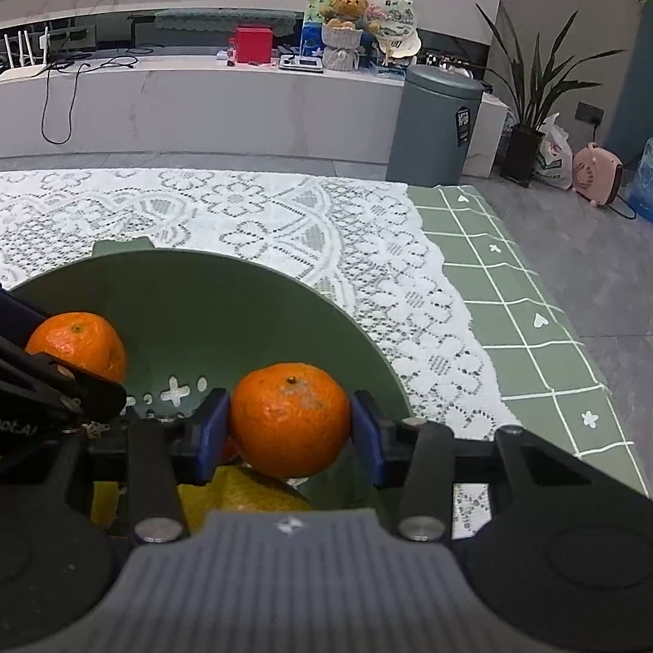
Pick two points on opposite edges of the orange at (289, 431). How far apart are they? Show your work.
Actual size ≈ 3.5 cm
Edge pixels: (289, 363), (289, 477)
Size in the image = 477 - 363 = 114 px
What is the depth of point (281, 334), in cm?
21.5
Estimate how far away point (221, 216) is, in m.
0.398
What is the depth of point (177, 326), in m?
0.231
